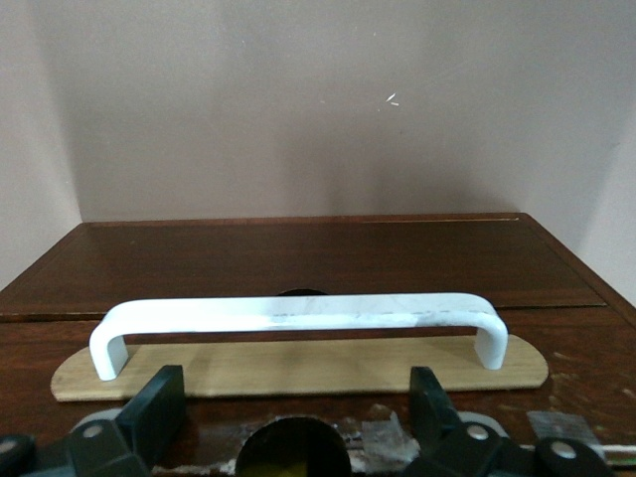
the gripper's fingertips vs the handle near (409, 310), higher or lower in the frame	lower
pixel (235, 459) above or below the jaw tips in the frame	below
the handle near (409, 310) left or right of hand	right
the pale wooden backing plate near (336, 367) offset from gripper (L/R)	right 0.017 meters
